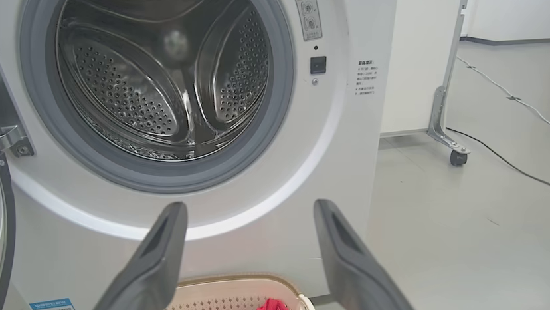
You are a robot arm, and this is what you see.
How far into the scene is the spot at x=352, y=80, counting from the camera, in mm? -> ~416 millimeters
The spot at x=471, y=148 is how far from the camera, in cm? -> ~122.2 centimeters
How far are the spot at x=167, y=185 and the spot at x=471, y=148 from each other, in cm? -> ~116.1 centimeters
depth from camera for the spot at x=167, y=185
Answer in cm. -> ~43.2 centimeters
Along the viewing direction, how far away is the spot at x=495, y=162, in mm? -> ~1133 millimeters
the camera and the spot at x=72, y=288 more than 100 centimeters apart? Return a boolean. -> False
